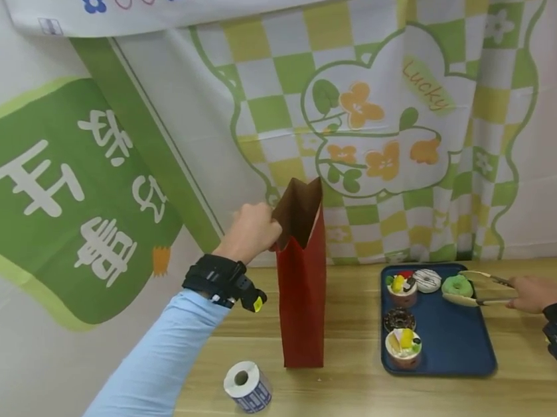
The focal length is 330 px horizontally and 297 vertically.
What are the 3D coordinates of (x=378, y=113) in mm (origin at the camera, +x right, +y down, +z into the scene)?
(178, -190, 563)

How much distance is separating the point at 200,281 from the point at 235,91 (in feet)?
1.290

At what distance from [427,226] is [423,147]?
0.230 metres

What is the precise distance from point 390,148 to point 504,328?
481mm

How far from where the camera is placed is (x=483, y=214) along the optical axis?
681 mm

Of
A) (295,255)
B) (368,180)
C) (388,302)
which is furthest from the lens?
(388,302)

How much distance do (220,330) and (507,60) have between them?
0.870 m

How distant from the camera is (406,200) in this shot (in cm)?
72.1

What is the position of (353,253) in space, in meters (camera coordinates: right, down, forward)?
(0.199, 0.135, 0.850)

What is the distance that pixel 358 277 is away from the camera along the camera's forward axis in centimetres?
86.5

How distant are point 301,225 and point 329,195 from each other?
9.8cm

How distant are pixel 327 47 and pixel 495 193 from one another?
1.557 ft

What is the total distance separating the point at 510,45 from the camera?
0.458 m

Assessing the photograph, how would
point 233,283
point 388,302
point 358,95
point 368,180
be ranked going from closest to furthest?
1. point 233,283
2. point 358,95
3. point 368,180
4. point 388,302

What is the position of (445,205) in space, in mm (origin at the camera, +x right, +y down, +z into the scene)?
(375, -7, 686)

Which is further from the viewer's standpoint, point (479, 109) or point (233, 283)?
point (479, 109)

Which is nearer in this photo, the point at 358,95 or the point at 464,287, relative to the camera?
the point at 358,95

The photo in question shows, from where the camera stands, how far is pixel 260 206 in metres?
0.492

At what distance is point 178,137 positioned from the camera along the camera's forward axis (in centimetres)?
75.0

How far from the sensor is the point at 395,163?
2.053ft

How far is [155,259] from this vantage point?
2.517ft

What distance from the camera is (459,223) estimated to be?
78.1 cm

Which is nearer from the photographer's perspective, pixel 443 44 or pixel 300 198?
pixel 443 44
